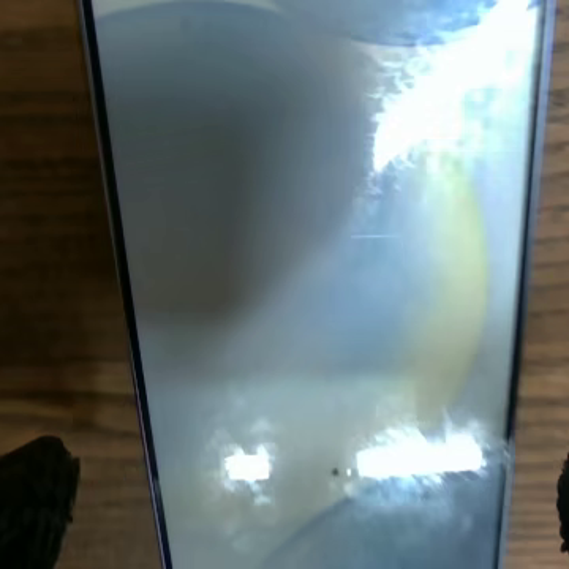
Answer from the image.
the phone at (320, 125) approach depth from the jaw tips (mm):
19
gripper aim correction toward the phone at (320, 125) (mm; use signs: + is left and up):
0, 58
